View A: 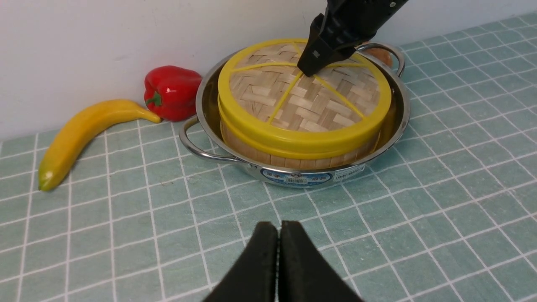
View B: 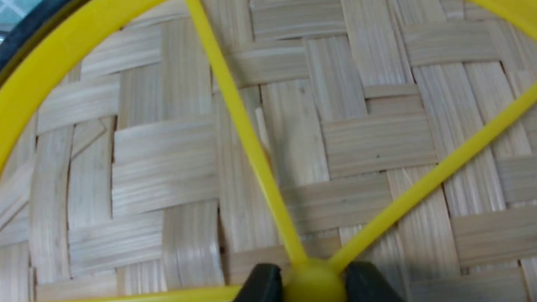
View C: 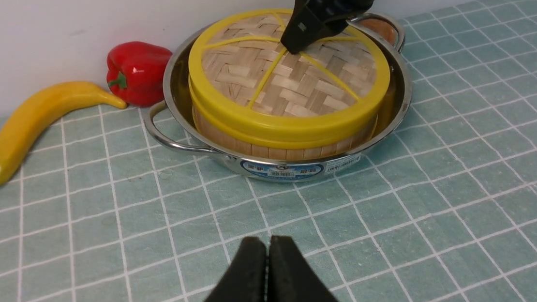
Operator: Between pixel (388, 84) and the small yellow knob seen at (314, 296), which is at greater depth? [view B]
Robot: Pixel (388, 84) is the more distant one.
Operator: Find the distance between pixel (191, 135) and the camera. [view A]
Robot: It's 54.6 centimetres away.
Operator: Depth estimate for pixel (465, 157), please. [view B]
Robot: 13.3 centimetres.
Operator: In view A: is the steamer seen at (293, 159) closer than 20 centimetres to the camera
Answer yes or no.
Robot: no
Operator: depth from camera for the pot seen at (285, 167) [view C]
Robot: 41.4 centimetres, roughly.
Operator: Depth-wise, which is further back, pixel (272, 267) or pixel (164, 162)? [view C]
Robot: It's pixel (164, 162).
